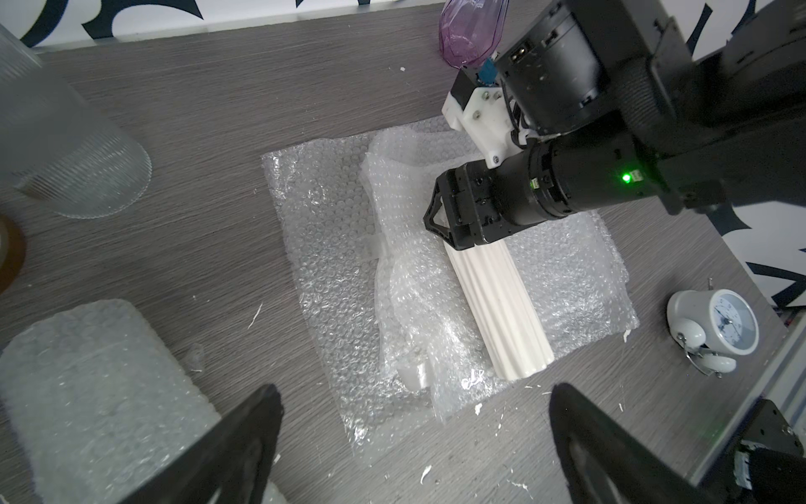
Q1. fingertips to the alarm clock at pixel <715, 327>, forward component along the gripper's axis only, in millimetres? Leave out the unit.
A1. 198

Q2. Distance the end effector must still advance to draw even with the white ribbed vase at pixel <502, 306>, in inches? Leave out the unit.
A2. 6.1

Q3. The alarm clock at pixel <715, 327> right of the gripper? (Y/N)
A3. Y.

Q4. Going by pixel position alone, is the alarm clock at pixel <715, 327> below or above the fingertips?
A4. Above.

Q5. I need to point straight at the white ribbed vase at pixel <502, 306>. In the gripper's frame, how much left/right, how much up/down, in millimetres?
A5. right: 88 / down: 86

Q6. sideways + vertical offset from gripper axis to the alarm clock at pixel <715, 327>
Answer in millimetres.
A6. right: 371 / down: 154

